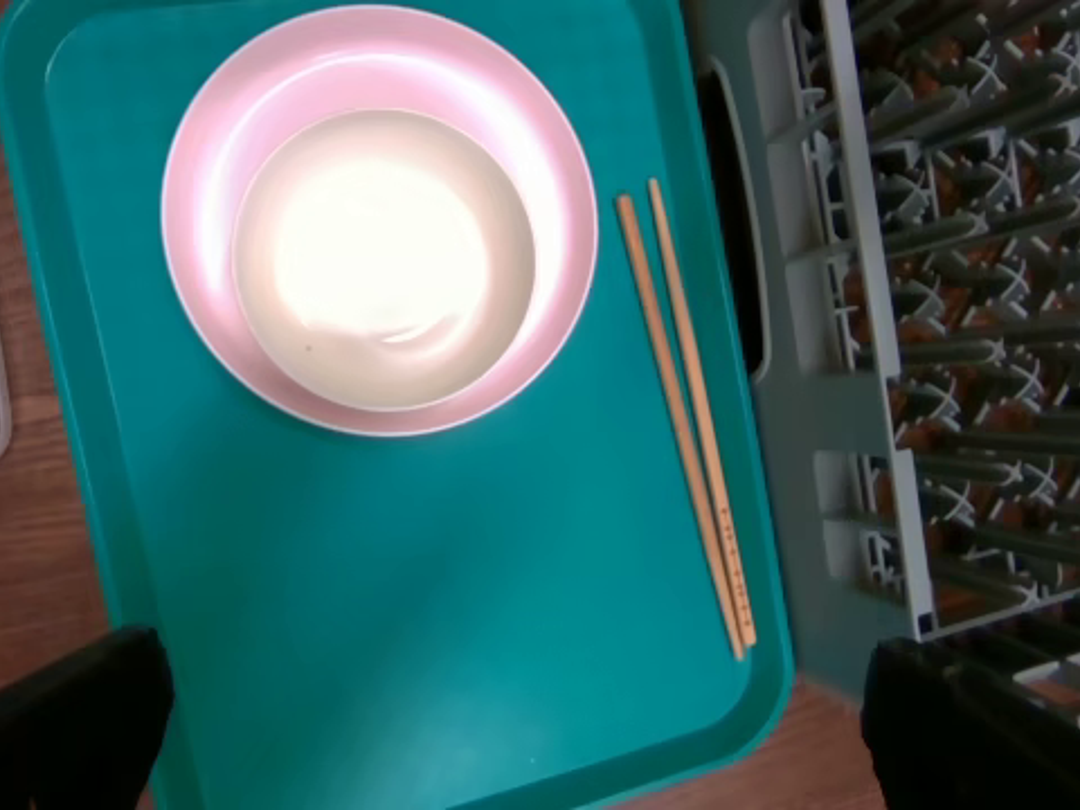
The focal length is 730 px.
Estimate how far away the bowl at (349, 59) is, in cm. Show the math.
Actual span ≈ 18.6 cm
Edges: (163, 221), (595, 221)
Span in pixels = 595 − 163 = 432 px
Distance = focal length × actual span ÷ span in pixels = 730 × 18.6 ÷ 432 = 31.4 cm
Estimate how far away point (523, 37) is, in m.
0.348
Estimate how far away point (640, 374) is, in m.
0.362
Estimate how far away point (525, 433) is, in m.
0.351
